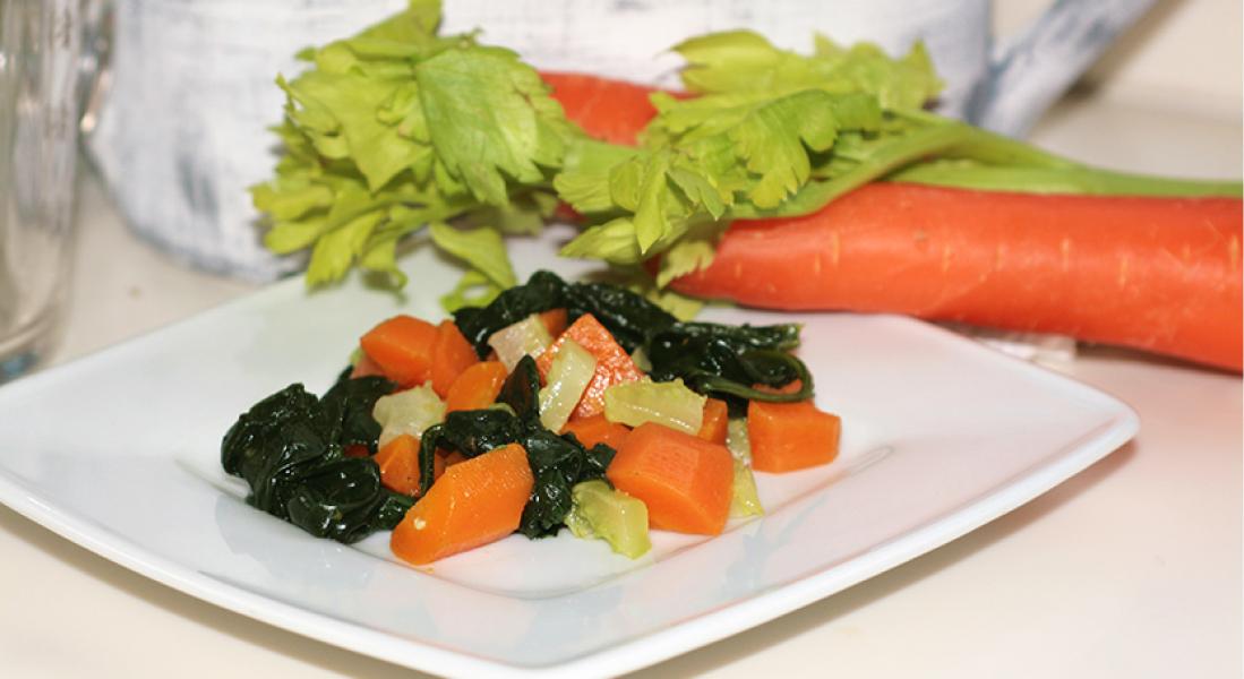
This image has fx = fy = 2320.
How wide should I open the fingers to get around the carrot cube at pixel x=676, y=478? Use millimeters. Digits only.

20

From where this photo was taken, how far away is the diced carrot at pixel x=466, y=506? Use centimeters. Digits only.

46

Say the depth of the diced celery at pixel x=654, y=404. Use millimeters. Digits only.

495

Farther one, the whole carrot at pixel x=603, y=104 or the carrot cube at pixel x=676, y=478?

whole carrot

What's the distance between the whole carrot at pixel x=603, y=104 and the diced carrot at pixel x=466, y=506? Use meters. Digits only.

0.16

